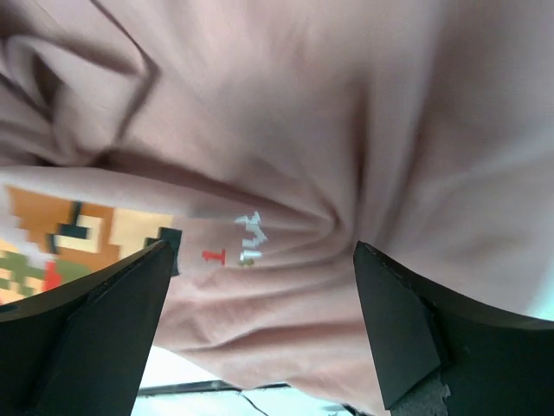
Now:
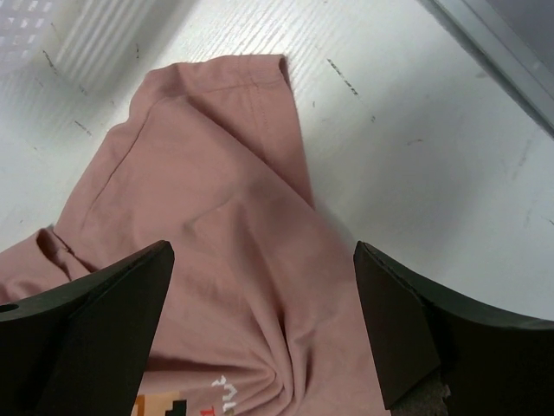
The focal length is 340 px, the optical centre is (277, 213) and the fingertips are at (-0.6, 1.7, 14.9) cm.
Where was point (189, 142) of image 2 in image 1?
out of view
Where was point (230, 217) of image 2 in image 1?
out of view
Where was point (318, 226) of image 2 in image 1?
out of view
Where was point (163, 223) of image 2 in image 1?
out of view
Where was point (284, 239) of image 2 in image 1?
out of view
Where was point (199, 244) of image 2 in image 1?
out of view
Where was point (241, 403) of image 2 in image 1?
[270, 256]
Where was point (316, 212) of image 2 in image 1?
out of view
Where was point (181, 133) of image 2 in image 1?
out of view
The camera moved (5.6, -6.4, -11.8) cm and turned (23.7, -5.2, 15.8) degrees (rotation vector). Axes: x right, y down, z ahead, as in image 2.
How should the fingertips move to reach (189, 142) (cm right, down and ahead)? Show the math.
Same point in image 1: out of view, so can't triangulate
Estimated depth ≈ 19.7 cm
Right of the camera = (x − centre x) × depth ÷ focal length = (189 − 277) × 19.7 ÷ 340 = -5.1 cm
Down from the camera = (y − centre y) × depth ÷ focal length = (142 − 213) × 19.7 ÷ 340 = -4.1 cm
Offset = (right, down, depth) − fingertips = (-5.1, -4.1, 19.7) − (-0.6, 1.7, 14.9) = (-4.5, -5.8, 4.8) cm
Is that point where the fingertips would close? no
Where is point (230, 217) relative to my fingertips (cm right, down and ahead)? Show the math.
Same point in image 1: out of view, so can't triangulate
Estimated depth ≈ 22.0 cm
Right of the camera = (x − centre x) × depth ÷ focal length = (230 − 277) × 22.0 ÷ 340 = -3.0 cm
Down from the camera = (y − centre y) × depth ÷ focal length = (217 − 213) × 22.0 ÷ 340 = 0.3 cm
Offset = (right, down, depth) − fingertips = (-3.0, 0.3, 22.0) − (-0.6, 1.7, 14.9) = (-2.4, -1.4, 7.1) cm
Is that point where the fingertips would close? no
